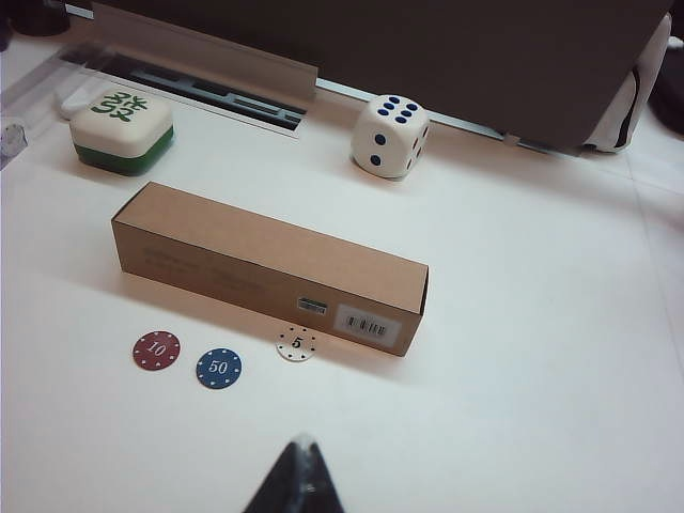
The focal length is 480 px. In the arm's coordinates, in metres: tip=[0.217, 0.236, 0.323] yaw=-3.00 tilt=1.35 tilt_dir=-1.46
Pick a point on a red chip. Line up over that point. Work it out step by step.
Red chip: at (156, 348)
Where the gripper would land: below the picture
Error right in the picture ≈ -0.126 m
Error up in the picture ≈ 0.205 m
Picture right, in the arm's axes = (cos(yaw), sin(yaw)) = (cos(-3.00), sin(-3.00)) = (-0.990, -0.141)
Picture up, in the arm's axes = (-sin(yaw), cos(yaw)) = (0.141, -0.990)
Move = error right × picture right + error up × picture up = -0.126 × (-0.990, -0.141) + 0.205 × (0.141, -0.990) = (0.154, -0.185) m
Target = tip + move = (0.217, 0.236) + (0.154, -0.185) = (0.371, 0.051) m
Distance to move = √(0.154² + (-0.185)²) = 0.241 m
Lined up to begin with (within 0.02 m)? 0.241 ≥ 0.02, so no
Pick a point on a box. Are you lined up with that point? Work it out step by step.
Box: at (268, 264)
Where the gripper would land: below the picture
Error right in the picture ≈ -0.036 m
Error up in the picture ≈ 0.262 m
Picture right, in the arm's axes = (cos(yaw), sin(yaw)) = (cos(-3.00), sin(-3.00)) = (-0.990, -0.141)
Picture up, in the arm's axes = (-sin(yaw), cos(yaw)) = (0.141, -0.990)
Move = error right × picture right + error up × picture up = -0.036 × (-0.990, -0.141) + 0.262 × (0.141, -0.990) = (0.073, -0.254) m
Target = tip + move = (0.217, 0.236) + (0.073, -0.254) = (0.290, -0.018) m
Distance to move = √(0.073² + (-0.254)²) = 0.264 m
Lined up (within 0.02 m)? 0.264 ≥ 0.02, so no
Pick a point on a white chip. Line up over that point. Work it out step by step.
White chip: at (297, 344)
Where the gripper would land: below the picture
Error right in the picture ≈ -0.002 m
Error up in the picture ≈ 0.226 m
Picture right, in the arm's axes = (cos(yaw), sin(yaw)) = (cos(-3.00), sin(-3.00)) = (-0.990, -0.141)
Picture up, in the arm's axes = (-sin(yaw), cos(yaw)) = (0.141, -0.990)
Move = error right × picture right + error up × picture up = -0.002 × (-0.990, -0.141) + 0.226 × (0.141, -0.990) = (0.034, -0.223) m
Target = tip + move = (0.217, 0.236) + (0.034, -0.223) = (0.251, 0.013) m
Distance to move = √(0.034² + (-0.223)²) = 0.226 m
Lined up to begin with (within 0.02 m)? 0.226 ≥ 0.02, so no
